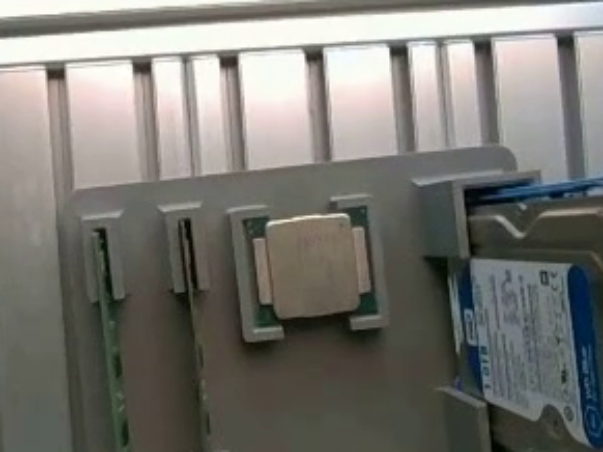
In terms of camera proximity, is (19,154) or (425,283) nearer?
(19,154)

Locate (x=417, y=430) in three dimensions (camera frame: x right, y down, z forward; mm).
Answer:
(51, 93, 384)

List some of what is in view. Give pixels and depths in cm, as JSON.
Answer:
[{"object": "square silver processor chip", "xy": [307, 272], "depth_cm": 36.1}, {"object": "blue-labelled hard drive", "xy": [562, 370], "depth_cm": 29.3}]

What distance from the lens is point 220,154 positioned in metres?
0.38

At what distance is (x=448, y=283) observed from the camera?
378mm

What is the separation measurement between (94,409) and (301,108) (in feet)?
0.55

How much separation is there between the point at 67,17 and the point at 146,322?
0.472 ft

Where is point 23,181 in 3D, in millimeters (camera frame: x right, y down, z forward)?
(-126, -20, 357)

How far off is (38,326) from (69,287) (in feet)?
0.07

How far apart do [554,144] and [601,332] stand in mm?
159

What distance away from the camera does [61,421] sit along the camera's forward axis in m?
0.36

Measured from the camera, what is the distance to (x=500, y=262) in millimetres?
327

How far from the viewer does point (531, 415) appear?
31.8 centimetres

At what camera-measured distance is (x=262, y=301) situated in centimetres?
35.8

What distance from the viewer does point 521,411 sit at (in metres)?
0.33

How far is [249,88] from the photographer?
1.244 ft

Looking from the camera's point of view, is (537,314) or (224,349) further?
(224,349)

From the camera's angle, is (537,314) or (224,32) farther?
(224,32)
